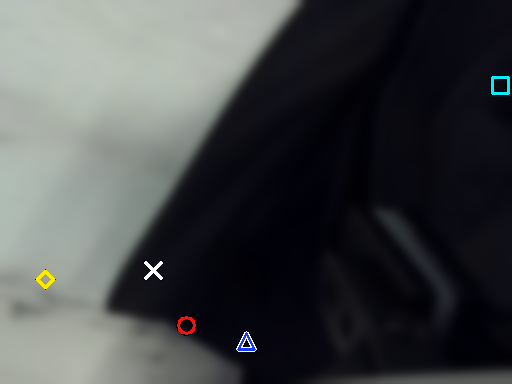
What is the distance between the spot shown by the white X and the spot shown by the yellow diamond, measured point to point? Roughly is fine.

~5cm.

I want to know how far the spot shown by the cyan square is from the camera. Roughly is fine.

~25cm.

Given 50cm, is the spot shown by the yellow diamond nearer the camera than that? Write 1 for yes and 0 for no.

1

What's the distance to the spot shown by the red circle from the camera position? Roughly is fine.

~26cm.

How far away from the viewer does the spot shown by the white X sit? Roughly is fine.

~24cm.

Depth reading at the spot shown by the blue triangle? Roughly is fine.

~27cm.

